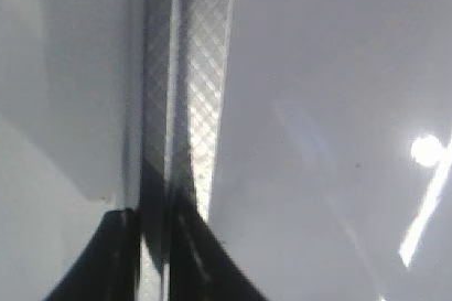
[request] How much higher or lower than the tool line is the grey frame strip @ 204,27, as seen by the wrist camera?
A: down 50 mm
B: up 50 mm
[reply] B
